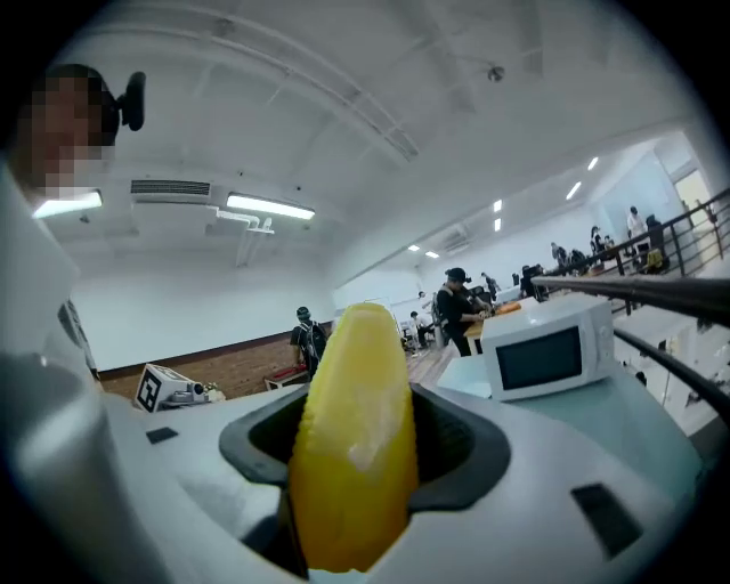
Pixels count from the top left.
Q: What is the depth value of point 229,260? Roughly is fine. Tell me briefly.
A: Maybe 2.6 metres.
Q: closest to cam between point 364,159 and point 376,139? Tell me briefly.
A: Looks like point 376,139.
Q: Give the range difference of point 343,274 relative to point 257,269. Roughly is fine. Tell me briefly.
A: About 0.7 metres further away.
